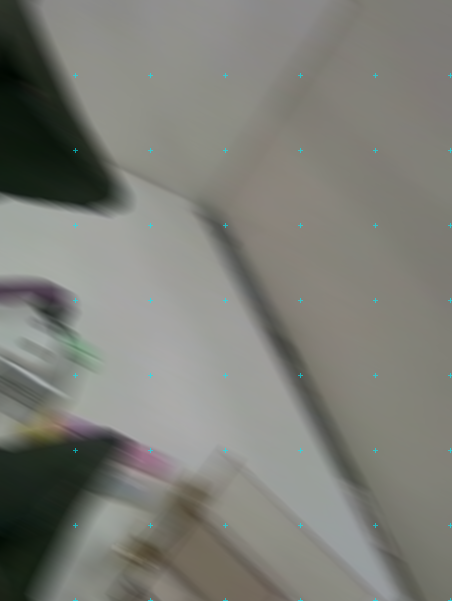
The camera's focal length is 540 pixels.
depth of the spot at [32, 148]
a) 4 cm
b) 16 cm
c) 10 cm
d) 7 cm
c
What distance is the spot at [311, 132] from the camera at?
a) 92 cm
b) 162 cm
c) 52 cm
a
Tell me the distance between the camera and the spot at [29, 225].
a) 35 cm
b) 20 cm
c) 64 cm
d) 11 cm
c
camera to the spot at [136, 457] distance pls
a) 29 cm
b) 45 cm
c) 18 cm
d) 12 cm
b
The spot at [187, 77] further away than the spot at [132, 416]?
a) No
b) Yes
b
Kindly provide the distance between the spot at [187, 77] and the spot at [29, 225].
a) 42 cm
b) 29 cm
a
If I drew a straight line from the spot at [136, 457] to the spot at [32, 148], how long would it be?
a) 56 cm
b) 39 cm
b
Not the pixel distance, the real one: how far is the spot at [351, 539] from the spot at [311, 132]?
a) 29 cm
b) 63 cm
b
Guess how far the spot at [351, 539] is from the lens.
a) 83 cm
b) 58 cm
b
